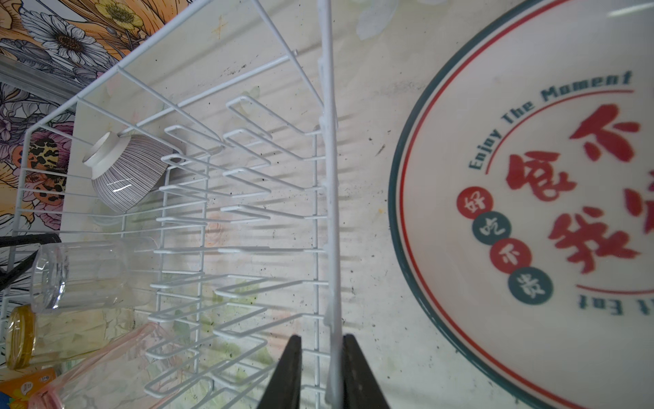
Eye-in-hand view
Does the stripy grey bowl seen at x=123, y=161 measure wider than 20 cm across? Answer in JSON.
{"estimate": false}
Could you estimate how far the stripy grey bowl seen at x=123, y=161 is from the camera (cm)? Answer in JSON.
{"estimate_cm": 28.2}
